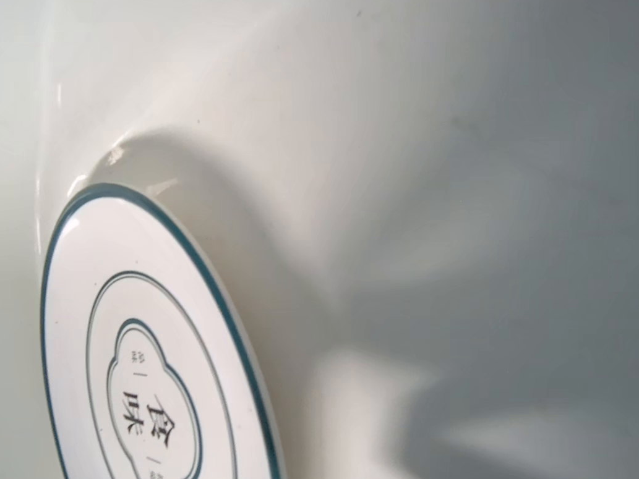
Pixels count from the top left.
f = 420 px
depth reading for pixel [211, 150] (m)	0.12
pixel [199, 7] camera depth (m)	0.10
depth at pixel [159, 421] (m)	0.15
nearer item, pixel [162, 96] vs pixel [331, 170]	pixel [331, 170]
depth to pixel [387, 282] (m)	0.10
